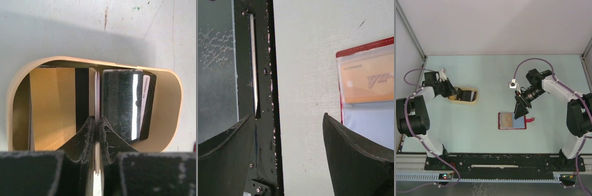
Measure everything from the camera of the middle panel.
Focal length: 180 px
<question>In this image, how far are the gripper's fingertips from the pale-blue sleeve at x=383, y=125 (cm)? Just the number.</question>
<answer>13.8</answer>
<question>Please say whether the golden-brown card at x=379, y=75 lies to the right of the robot's hand. Answer yes or no.</question>
<answer>yes</answer>
<question>Check whether the black base rail at x=264, y=61 lies right of the TCP. Answer yes or no.</question>
<answer>no</answer>
